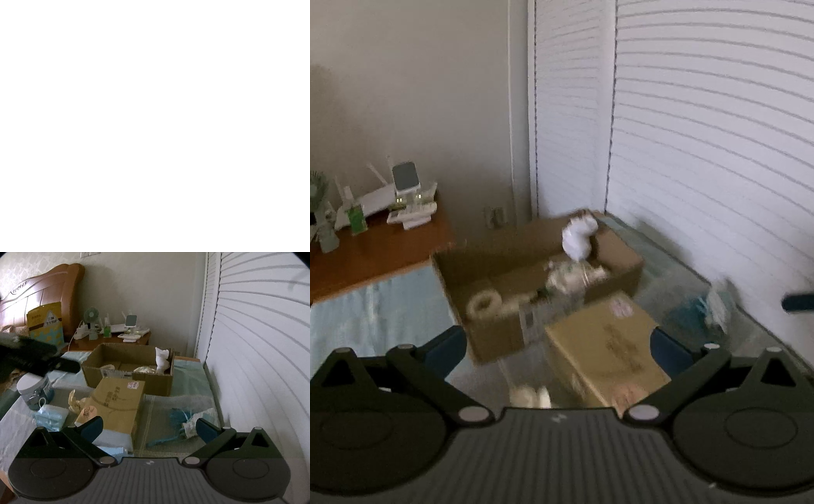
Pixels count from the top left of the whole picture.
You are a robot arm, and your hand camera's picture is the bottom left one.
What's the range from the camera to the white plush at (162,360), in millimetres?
Depth: 389 millimetres.
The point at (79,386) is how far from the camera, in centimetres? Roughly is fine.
Roughly 37 centimetres.
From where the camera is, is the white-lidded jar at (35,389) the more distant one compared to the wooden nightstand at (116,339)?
Nope.
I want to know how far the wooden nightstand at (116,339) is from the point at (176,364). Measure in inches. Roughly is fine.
Around 20 inches.
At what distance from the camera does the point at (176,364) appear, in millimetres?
The depth is 462 millimetres.
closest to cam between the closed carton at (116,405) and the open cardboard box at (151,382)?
The closer one is the closed carton.
